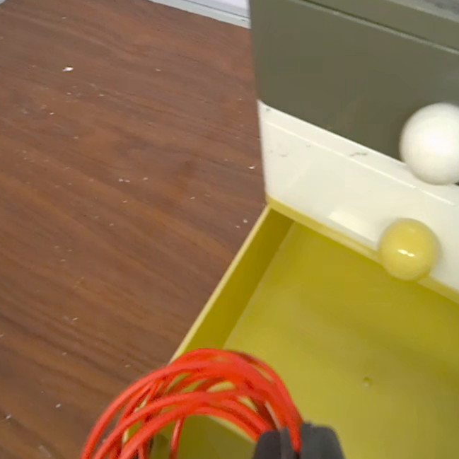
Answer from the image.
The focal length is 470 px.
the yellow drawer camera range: 0.297 m
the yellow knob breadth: 0.028 m
